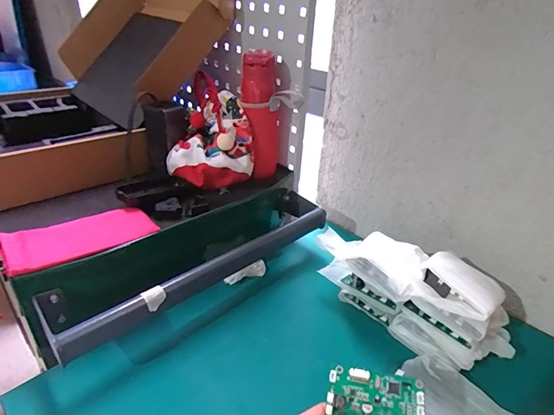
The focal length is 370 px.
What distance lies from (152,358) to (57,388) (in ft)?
0.36

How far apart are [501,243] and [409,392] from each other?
31.4cm

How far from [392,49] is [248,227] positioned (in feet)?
1.27

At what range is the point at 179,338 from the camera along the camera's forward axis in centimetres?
51.7

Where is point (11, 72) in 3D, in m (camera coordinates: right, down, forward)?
(-1.101, -0.561, 1.550)

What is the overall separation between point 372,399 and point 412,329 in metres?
0.18

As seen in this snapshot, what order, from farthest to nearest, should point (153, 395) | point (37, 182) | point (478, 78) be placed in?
point (37, 182), point (478, 78), point (153, 395)

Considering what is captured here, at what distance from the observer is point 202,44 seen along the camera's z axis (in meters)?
0.67

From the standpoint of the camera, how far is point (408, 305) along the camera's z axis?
526mm

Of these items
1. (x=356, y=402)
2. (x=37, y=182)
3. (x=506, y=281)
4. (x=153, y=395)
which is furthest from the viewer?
(x=37, y=182)

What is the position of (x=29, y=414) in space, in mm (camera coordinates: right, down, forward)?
(-280, 235, 422)

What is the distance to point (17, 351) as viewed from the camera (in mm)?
1325

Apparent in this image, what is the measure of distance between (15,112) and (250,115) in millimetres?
496

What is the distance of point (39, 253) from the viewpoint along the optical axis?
44.9cm

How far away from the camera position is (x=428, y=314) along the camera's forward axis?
481 mm

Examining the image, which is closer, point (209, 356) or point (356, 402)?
point (356, 402)

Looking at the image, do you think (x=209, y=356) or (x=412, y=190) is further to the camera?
(x=412, y=190)

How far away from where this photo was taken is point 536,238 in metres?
0.53

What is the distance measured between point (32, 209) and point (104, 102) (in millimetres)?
521

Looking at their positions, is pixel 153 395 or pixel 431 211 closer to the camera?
pixel 153 395

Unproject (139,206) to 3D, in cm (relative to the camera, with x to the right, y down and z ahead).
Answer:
(-21.4, -0.1, 57.9)

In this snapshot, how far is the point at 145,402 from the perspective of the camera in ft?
1.46

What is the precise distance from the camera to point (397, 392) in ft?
1.23
